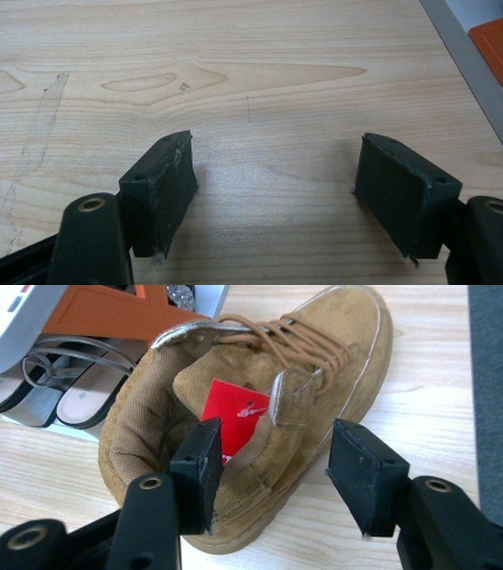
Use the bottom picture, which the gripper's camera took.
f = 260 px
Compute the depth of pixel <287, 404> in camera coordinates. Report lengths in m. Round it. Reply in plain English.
The distance between the lens and pixel <287, 404> is 0.15 m.
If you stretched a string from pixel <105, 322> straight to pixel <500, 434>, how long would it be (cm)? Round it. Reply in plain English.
The distance from pixel <105, 322> to pixel <500, 434> is 98 cm.
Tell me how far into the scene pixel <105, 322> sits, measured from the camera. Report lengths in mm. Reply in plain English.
The estimated depth of pixel <105, 322> from the camera is 181 mm.
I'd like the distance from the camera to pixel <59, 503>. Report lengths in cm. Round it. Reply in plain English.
Relative to the camera, pixel <59, 503> sits at a depth of 28 cm.
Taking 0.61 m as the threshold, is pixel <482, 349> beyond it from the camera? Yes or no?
Yes.
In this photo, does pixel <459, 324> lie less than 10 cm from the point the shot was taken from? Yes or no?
No.
